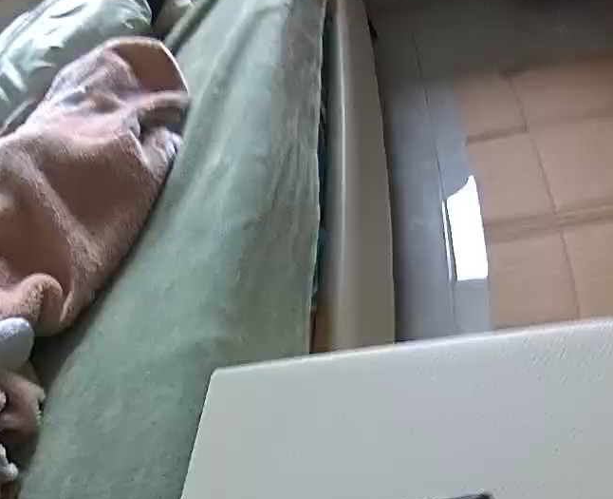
Range to the spot at 98,307?
A) 168.1 centimetres
B) 17.9 centimetres
C) 79.7 centimetres
D) 37.8 centimetres

D) 37.8 centimetres

how far the spot at 580,461 from the spot at 172,70
A) 50.7 centimetres
B) 27.1 centimetres

A) 50.7 centimetres

Where along the depth axis is the spot at 580,461, counting from the camera?
A) 56.7 centimetres
B) 18.6 centimetres
C) 39.1 centimetres
D) 27.0 centimetres

B) 18.6 centimetres

Say whether the spot at 219,245 sits closer to the lens than the spot at 172,70 does.
A) No
B) Yes

B) Yes

Between the spot at 277,66 and the spot at 410,484, how far is it?
A) 71.5 centimetres
B) 46.7 centimetres

B) 46.7 centimetres

